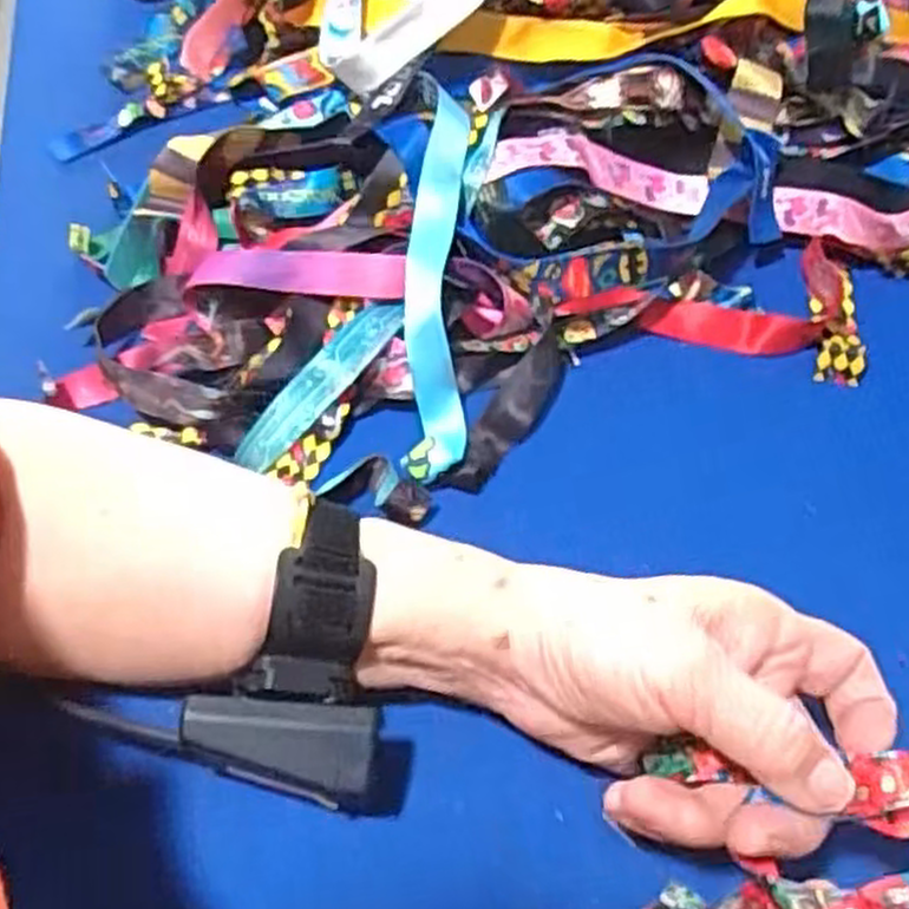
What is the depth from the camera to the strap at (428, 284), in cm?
42.6
